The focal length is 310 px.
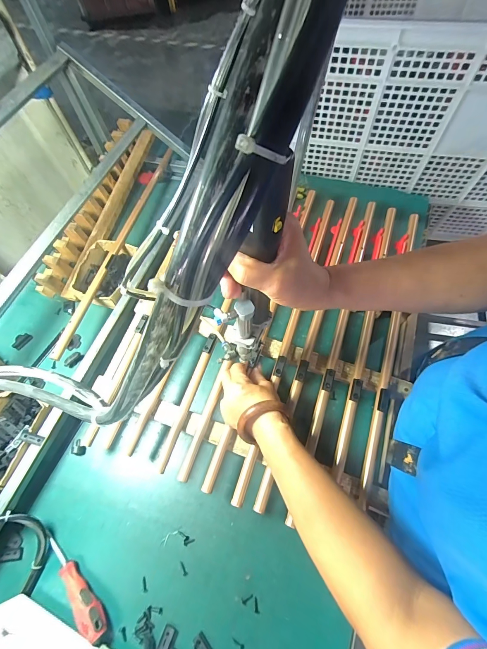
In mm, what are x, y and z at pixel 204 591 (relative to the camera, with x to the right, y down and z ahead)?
(-56, 385, 445)

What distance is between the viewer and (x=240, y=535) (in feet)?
1.545

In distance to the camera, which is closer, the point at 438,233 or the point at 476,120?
the point at 476,120

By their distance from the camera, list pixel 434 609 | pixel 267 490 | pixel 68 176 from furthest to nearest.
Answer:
pixel 68 176 → pixel 267 490 → pixel 434 609

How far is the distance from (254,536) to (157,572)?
0.491 feet

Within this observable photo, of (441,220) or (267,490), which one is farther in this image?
(441,220)

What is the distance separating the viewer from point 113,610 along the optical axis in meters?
0.436

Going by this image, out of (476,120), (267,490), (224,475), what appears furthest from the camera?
(476,120)

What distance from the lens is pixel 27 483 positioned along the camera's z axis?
0.476 m

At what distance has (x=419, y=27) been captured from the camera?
1.816ft

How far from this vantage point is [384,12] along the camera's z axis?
102.7 cm

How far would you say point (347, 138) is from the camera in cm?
77.6

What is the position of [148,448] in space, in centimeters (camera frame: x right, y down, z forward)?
(-16.3, 21.2, 52.8)

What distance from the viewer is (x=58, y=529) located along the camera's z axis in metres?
0.481

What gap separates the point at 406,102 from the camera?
2.214ft

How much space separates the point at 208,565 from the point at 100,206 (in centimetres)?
75.0

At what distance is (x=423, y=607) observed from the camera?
243 millimetres

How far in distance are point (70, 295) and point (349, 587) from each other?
0.648 meters

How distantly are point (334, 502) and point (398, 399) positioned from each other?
24.2 centimetres

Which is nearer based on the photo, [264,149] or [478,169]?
[264,149]

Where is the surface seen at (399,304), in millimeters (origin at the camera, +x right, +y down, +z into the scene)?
(162, -21, 321)

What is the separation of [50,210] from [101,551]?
0.898 metres

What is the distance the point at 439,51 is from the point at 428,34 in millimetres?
38
